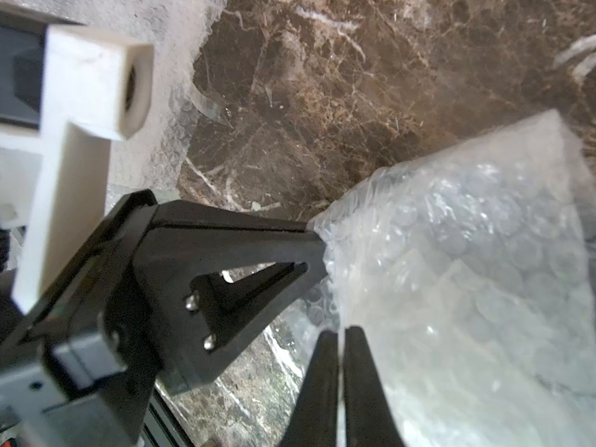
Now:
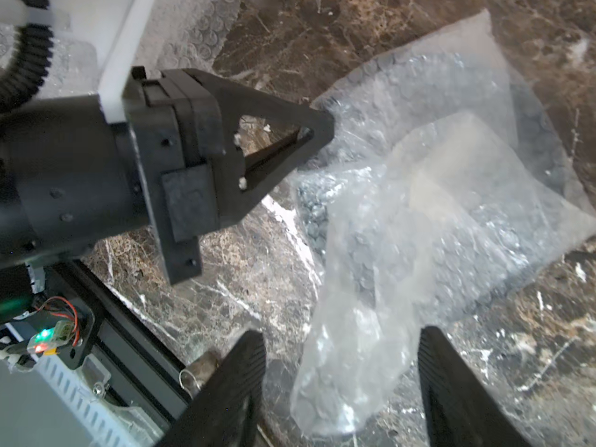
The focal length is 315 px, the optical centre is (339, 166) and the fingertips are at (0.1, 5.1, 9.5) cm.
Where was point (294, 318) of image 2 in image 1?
[277, 422]
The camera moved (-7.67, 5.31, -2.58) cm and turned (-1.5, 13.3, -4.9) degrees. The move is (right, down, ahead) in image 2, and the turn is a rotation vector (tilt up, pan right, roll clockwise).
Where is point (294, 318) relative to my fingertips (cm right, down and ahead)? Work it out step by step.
Match in image 1: (277, 422)
Lens distortion: small
Corrected for the turn = (277, 422) rotated by (1.5, -13.3, 4.9) degrees = (175, 420)
Parallax in x = 175 − 294 = -119 px
Pixels from centre = 175 − 339 = -164 px
Depth = (focal length × move right − pixels from centre × move ahead) / parallax = (315 × (-7.67) − (-164) × (-2.58)) / (-119) = (-2416.05 − 423.12) / (-119) = -2839.17 / (-119) = 23.9 cm
Right of the camera ≈ -3.5 cm
Down from the camera ≈ 10.8 cm
Offset = (right, down, depth) − fingertips = (-3.5, 10.8, 23.9) − (0.1, 5.1, 9.5) = (-3.6, 5.7, 14.4) cm
Between the fingers? no
